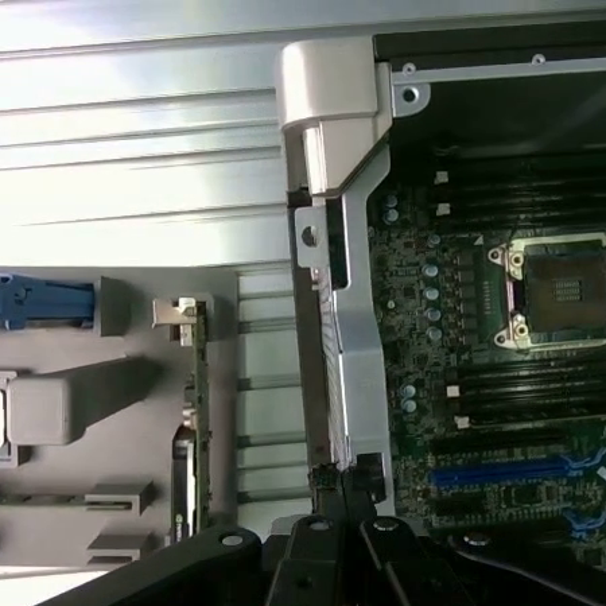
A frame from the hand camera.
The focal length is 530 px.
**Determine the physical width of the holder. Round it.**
3cm.

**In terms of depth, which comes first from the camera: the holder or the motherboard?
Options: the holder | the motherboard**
the holder

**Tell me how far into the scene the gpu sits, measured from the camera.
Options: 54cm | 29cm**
29cm

